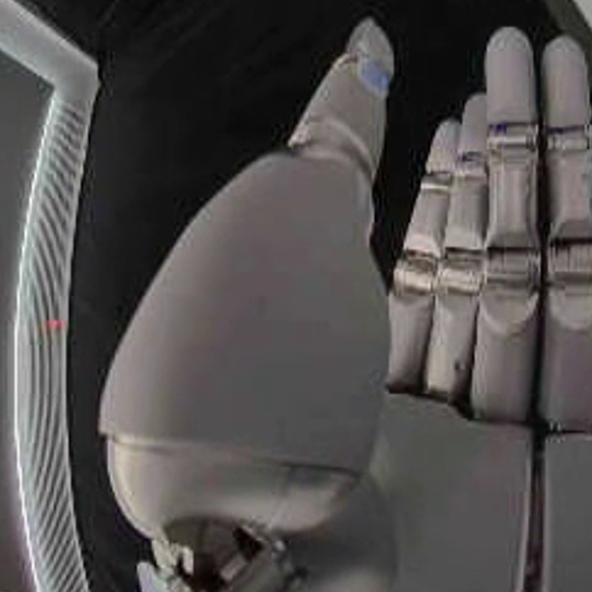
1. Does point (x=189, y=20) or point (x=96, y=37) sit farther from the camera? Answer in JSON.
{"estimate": "point (x=96, y=37)"}
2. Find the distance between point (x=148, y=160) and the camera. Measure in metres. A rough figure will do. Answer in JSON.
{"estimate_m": 1.4}
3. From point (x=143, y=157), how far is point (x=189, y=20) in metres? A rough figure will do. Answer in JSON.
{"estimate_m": 0.6}
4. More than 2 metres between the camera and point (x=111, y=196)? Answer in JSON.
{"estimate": false}
